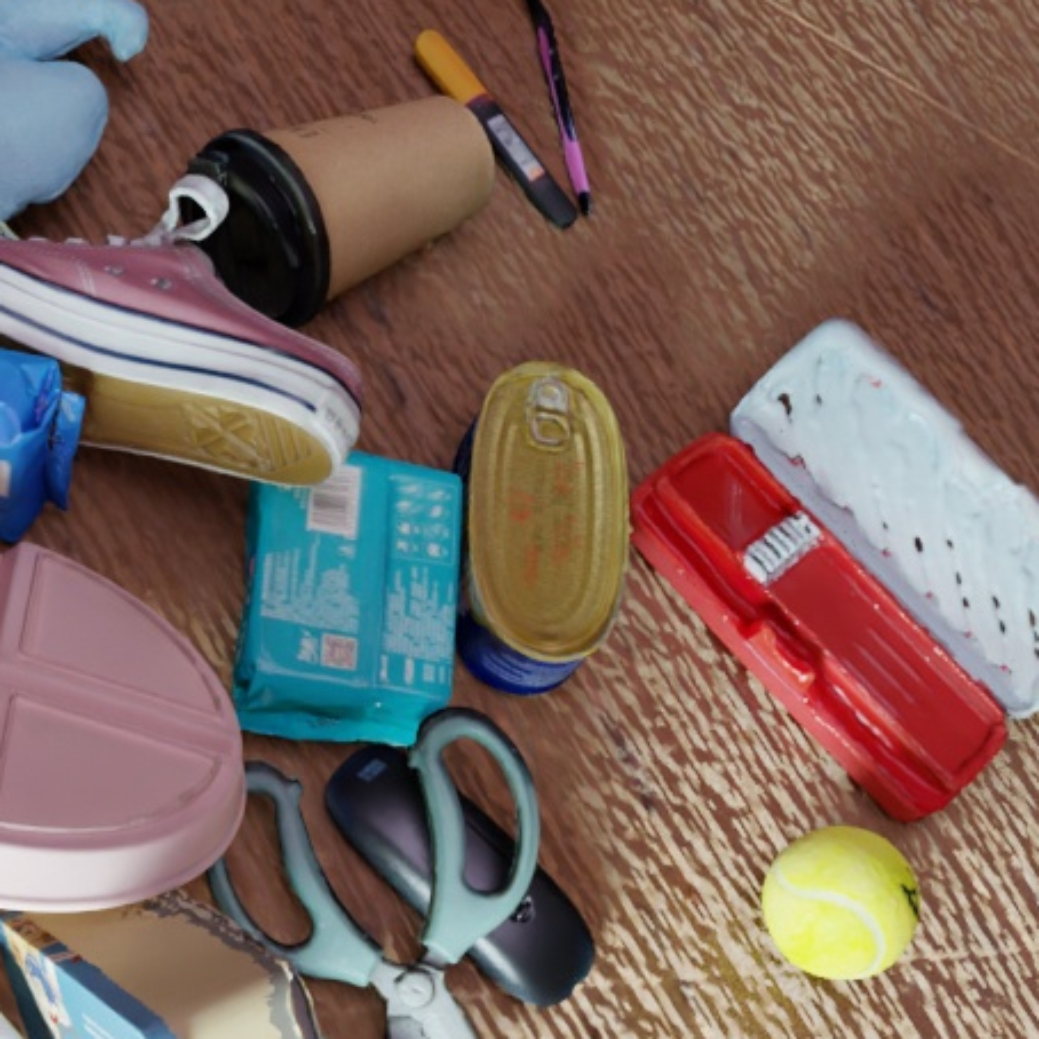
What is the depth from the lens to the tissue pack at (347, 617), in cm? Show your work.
Opposite edges: (353, 452), (353, 743)
Actual size across the view ≈ 12.5 cm
Apparent size = 743 - 452 = 291 px
Focal length ≈ 2100 px
Distance from the camera = focal length · actual size / apparent size = 2100 · 12.5 / 291 = 90.2 cm
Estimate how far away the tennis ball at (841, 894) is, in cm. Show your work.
Opposite edges: (760, 903), (921, 903)
Actual size across the view ≈ 6.8 cm
Apparent size = 921 - 760 = 161 px
Distance from the camera = focal length · actual size / apparent size = 2100 · 6.8 / 161 = 88.7 cm
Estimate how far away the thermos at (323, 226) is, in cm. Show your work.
Opposite edges: (215, 270), (470, 109)
Actual size across the view ≈ 13.9 cm
Apparent size = √((470 - 215)² + (270 - 109)²) = 302 px
Distance from the camera = focal length · actual size / apparent size = 2100 · 13.9 / 302 = 96.7 cm
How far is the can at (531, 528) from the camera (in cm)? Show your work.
Opposite edges: (539, 360), (543, 693)
Actual size across the view ≈ 14.9 cm
Apparent size = √((543 - 539)² + (693 - 360)²) = 333 px
Distance from the camera = focal length · actual size / apparent size = 2100 · 14.9 / 333 = 94.0 cm
